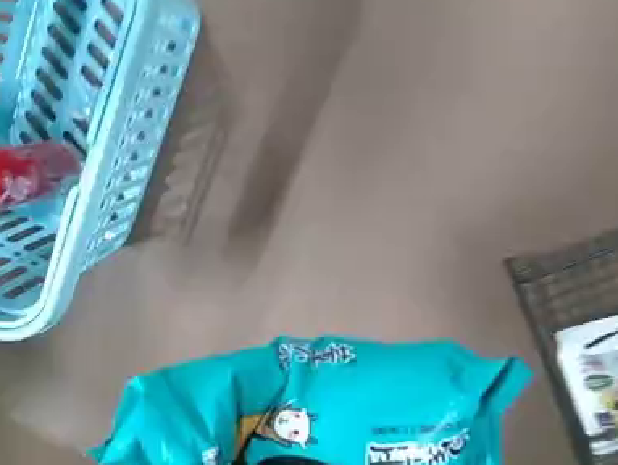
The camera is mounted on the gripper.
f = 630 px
(1) The surface at (525, 291) — depth? Round it. Reply in plain English.
Solution: It's 54 centimeters away.
(2) What's the camera's distance to the teal chip bag @ (318, 443)? Round it. Reply in plain English.
Solution: Depth: 15 centimeters.
(3) Compute the norm of the vector from the surface at (421, 354) to the surface at (384, 189). Round it. Reply in plain English.
Solution: I'd say 40 centimeters.
(4) Estimate depth: the surface at (562, 184). Round it. Reply in plain English.
Solution: About 52 centimeters.
(5) how far away is the surface at (249, 404) from the camera in this shot
Round it. Reply in plain English.
Solution: Roughly 15 centimeters from the viewpoint.
(6) Is it the case that the surface at (404, 218) is closer to the camera than the surface at (421, 354)?
Solution: nope
(7) Find the distance between the surface at (404, 84) and the camera. Round it. Reply in plain English.
Solution: Around 54 centimeters.
(8) How far does the surface at (384, 189) lie from the point of view of this shot? Round it. Reply in plain English.
Solution: 55 centimeters.
